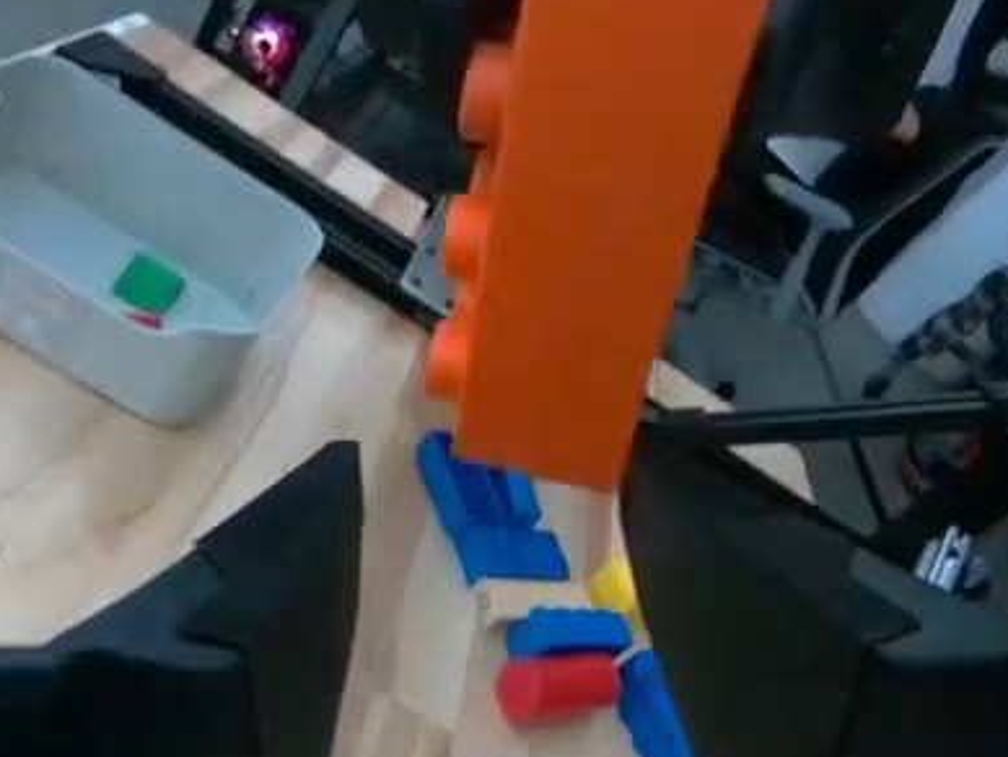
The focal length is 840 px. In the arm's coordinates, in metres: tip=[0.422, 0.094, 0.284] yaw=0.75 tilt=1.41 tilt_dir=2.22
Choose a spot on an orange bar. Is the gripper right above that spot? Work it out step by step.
Orange bar: pixel (612, 149)
Going straight down, the gripper lands at: (489, 483)
Error right in the picture: about -0.013 m (measured parallel to the ground, though from here the point appears right of the landing spot)
Error up in the picture: about -0.004 m
Picture right, in the arm's axes = (cos(yaw), sin(yaw)) = (cos(0.75), sin(0.75)) = (0.732, 0.682)
Picture up, in the arm's axes = (-sin(yaw), cos(yaw)) = (-0.682, 0.732)
Move = error right * picture right + error up * picture up = -0.013 * (0.732, 0.682) + (-0.004) * (-0.682, 0.732) = (-0.007, -0.012) m
New position = tip + move = (0.422, 0.094) + (-0.007, -0.012) = (0.415, 0.082) m
Distance to move = sqrt((-0.007)^2 + (-0.012)^2) = 0.014 m
Lined up (within 0.02 m)? 0.014 < 0.02, so yes
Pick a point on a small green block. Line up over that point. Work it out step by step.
Small green block: pixel (148, 281)
Going straight down, the gripper lands at: (489, 483)
Error right in the picture: about -0.072 m
Error up in the picture: about 0.351 m
Picture right, in the arm's axes = (cos(yaw), sin(yaw)) = (cos(0.75), sin(0.75)) = (0.732, 0.682)
Picture up, in the arm's axes = (-sin(yaw), cos(yaw)) = (-0.682, 0.732)
Move = error right * picture right + error up * picture up = -0.072 * (0.732, 0.682) + 0.351 * (-0.682, 0.732) = (-0.292, 0.208) m
New position = tip + move = (0.422, 0.094) + (-0.292, 0.208) = (0.130, 0.302) m
Distance to move = sqrt((-0.292)^2 + 0.208^2) = 0.359 m
Lined up already (within 0.02 m)? 0.359 >= 0.02, so no
